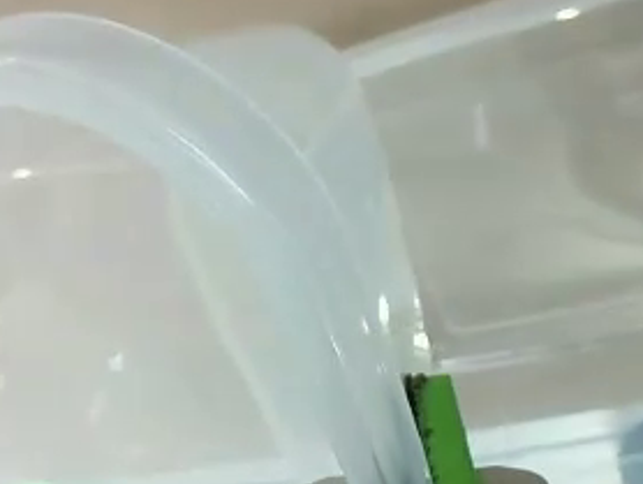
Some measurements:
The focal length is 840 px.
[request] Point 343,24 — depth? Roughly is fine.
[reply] about 33 cm
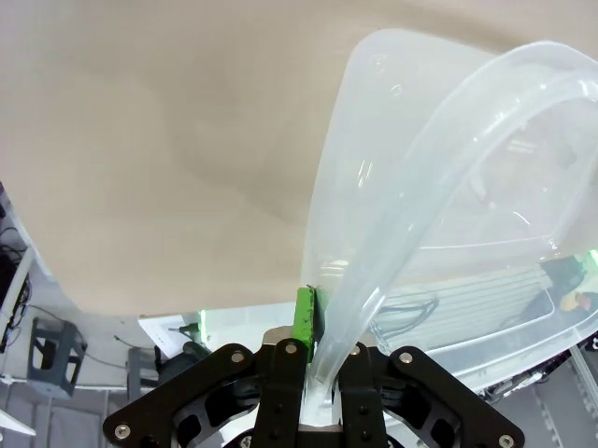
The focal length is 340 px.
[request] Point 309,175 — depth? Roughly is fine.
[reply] about 21 cm
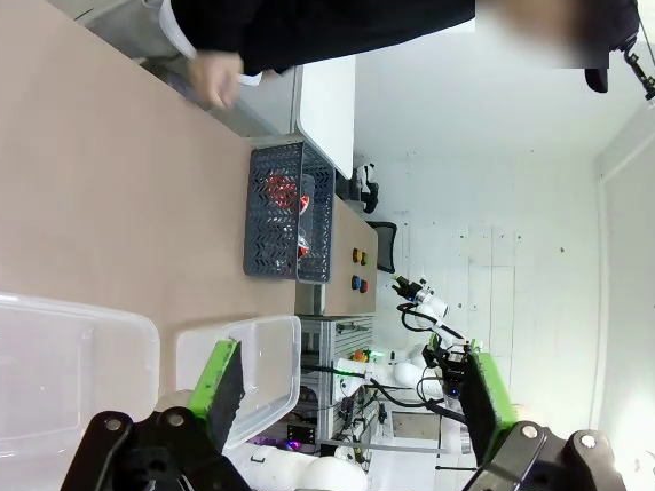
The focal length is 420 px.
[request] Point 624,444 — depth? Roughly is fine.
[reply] about 228 cm
